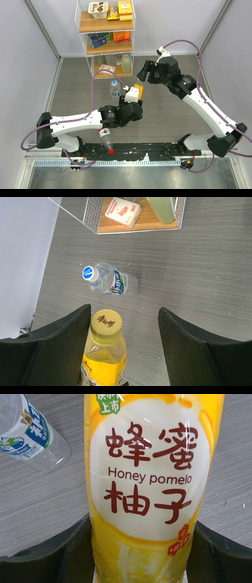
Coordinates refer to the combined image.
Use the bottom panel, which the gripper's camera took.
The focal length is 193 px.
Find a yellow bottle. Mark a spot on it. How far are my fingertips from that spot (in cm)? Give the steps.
Where the fingertips would meet: at (140, 518), depth ≈ 14.9 cm
Yellow bottle: at (149, 475), depth ≈ 7.4 cm
Forward = object depth - fingertip depth = 7.4 - 14.9 = -7.5 cm
Right of the fingertips ≈ 0.5 cm
Down from the fingertips ≈ -2.6 cm
Straight-line distance = √(forward² + right² + down²) = √((-7.5)² + 0.5² + (-2.6)²) = 8.0 cm
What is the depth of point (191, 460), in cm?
7.3
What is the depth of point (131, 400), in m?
0.066
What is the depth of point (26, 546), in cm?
31.7
